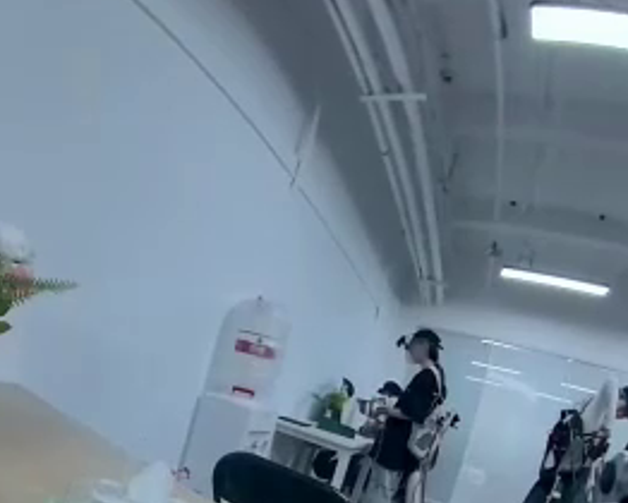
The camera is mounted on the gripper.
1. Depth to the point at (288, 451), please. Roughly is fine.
Depth: 227 centimetres.
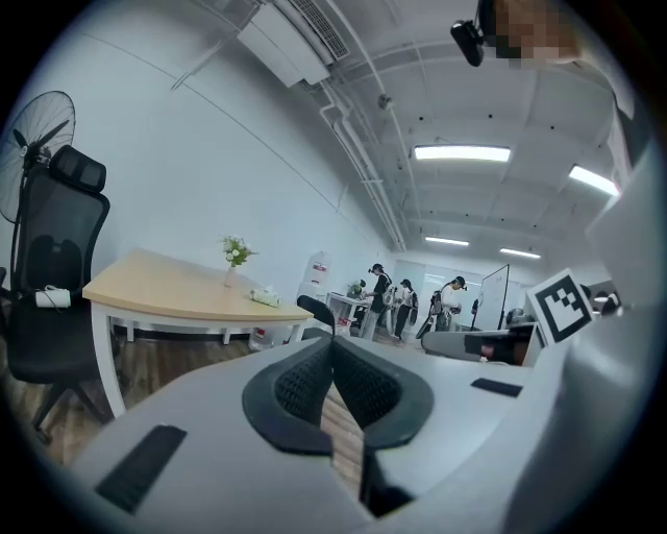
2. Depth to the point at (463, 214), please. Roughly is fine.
Depth: 352 centimetres.
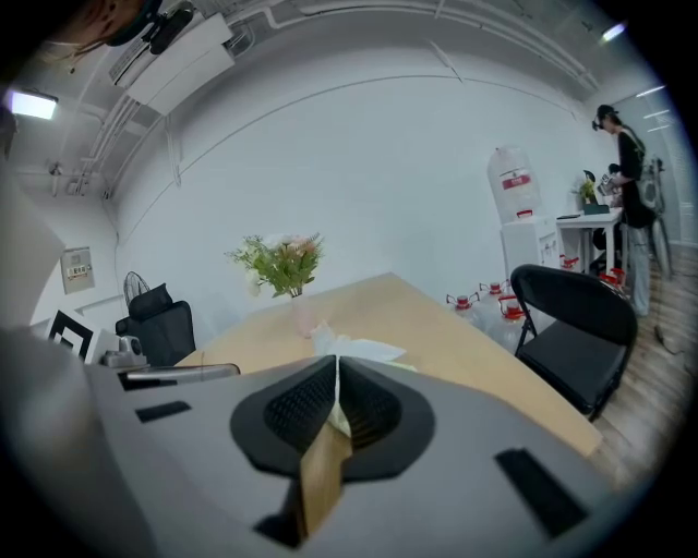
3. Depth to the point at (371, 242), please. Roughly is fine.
Depth: 94 centimetres.
